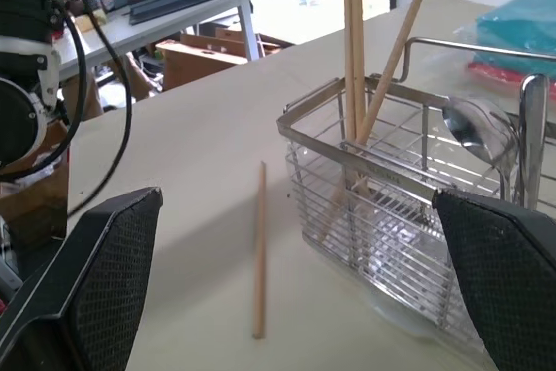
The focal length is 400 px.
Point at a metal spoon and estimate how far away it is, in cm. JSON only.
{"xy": [479, 125], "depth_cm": 20.7}
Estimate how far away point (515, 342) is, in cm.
7.1
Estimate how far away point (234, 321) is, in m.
0.324
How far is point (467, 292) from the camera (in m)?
0.087
